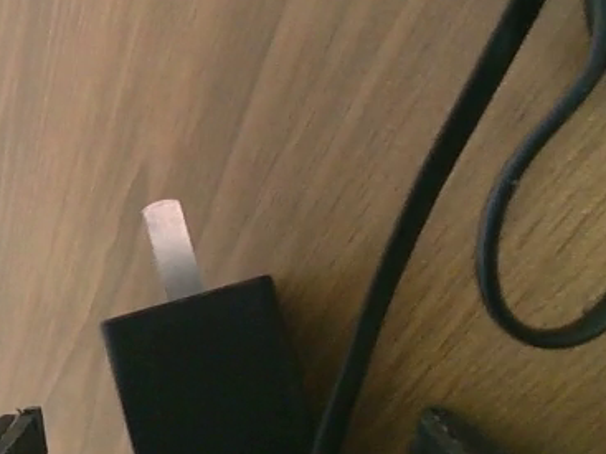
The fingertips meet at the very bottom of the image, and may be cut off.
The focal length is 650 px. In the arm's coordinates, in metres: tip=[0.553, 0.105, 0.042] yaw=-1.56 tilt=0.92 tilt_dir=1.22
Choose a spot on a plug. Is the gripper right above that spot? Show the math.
Plug: at (217, 418)
Spot straight below the gripper: (225, 452)
Offset right in the picture: about 0.001 m
Offset up in the picture: about 0.006 m
Picture right, in the arm's axes = (cos(yaw), sin(yaw)) = (cos(-1.56), sin(-1.56)) = (0.011, -1.000)
Picture up, in the arm's axes = (-sin(yaw), cos(yaw)) = (1.000, 0.011)
Move = offset right * picture right + offset up * picture up = 0.001 * (0.011, -1.000) + 0.006 * (1.000, 0.011) = (0.006, -0.001) m
New position = tip + move = (0.553, 0.105) + (0.006, -0.001) = (0.559, 0.104) m
Length of the move = sqrt(0.006^2 + (-0.001)^2) = 0.006 m
Lined up (within 0.02 m)? 0.006 < 0.02, so yes
